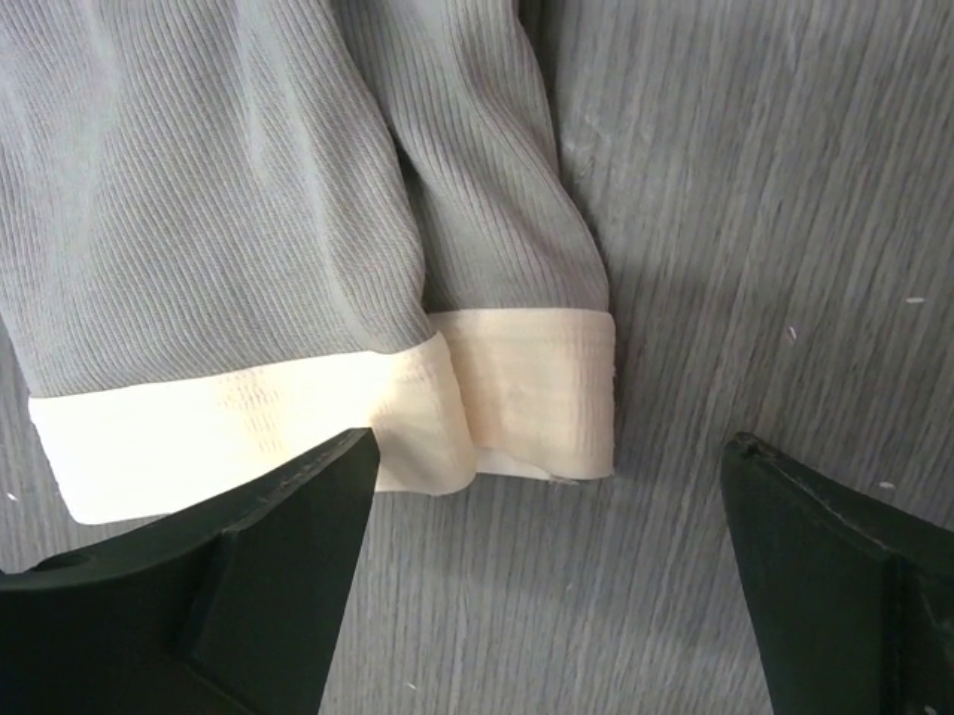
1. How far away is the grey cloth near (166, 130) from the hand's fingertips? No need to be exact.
4 inches.
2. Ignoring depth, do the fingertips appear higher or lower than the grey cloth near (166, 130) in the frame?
Lower.
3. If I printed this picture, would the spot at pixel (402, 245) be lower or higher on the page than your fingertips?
Higher.
